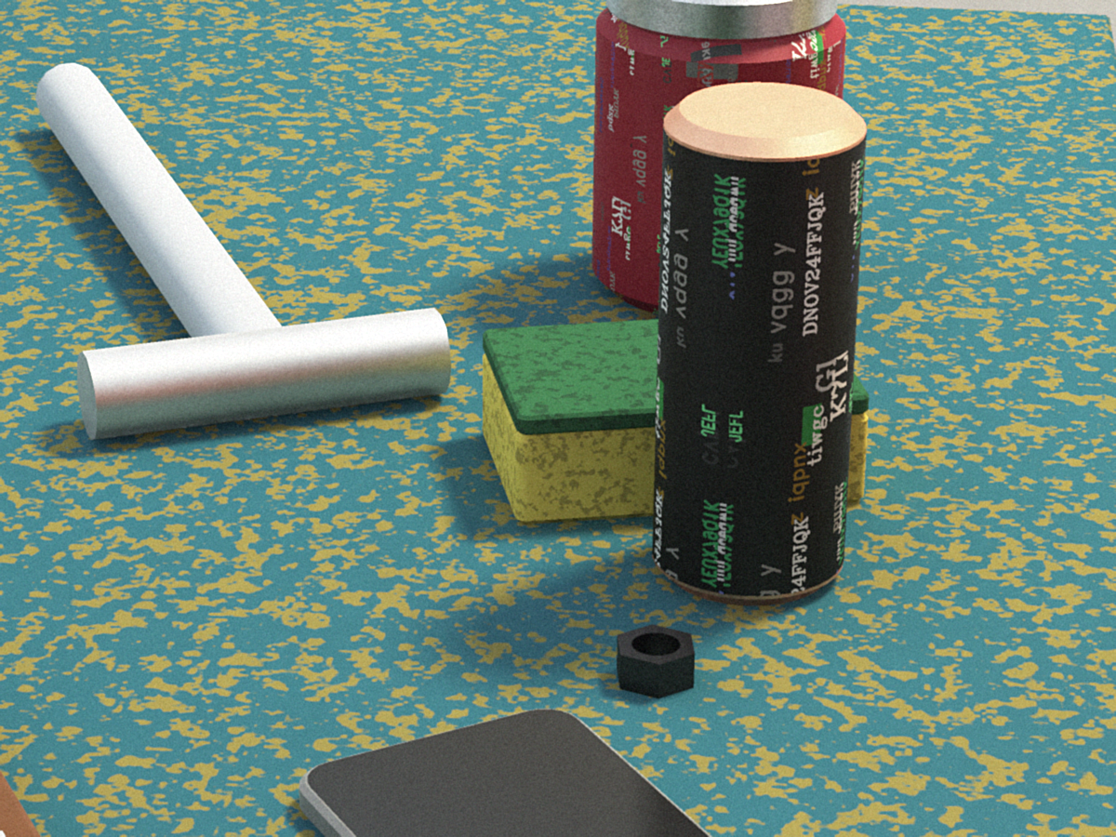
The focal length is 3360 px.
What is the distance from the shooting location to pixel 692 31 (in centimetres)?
105.5

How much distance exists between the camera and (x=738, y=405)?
0.883 m

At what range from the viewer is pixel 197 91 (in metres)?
1.305

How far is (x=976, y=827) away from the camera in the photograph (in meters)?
0.807

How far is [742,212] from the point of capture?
86.1 cm

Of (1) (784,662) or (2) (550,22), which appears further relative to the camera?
(2) (550,22)

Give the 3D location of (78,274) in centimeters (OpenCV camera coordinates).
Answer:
(-16.1, -4.8, 112.7)

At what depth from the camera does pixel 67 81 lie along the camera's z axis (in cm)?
123.6

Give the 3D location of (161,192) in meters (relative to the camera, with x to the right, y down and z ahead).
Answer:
(-0.133, -0.076, 1.128)

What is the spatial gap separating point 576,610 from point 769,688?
0.066 metres

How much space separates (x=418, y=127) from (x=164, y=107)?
10.0cm

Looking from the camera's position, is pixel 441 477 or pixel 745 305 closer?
pixel 745 305

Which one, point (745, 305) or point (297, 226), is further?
point (297, 226)

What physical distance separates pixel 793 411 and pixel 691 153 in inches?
2.95

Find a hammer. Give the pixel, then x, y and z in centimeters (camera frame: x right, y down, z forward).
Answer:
(216,304), at (-10.6, -3.5, 104.2)

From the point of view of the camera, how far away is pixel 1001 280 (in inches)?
44.60

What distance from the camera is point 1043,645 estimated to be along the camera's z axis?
2.927 feet

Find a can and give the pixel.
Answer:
[756,340]

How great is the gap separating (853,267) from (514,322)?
23.0 cm
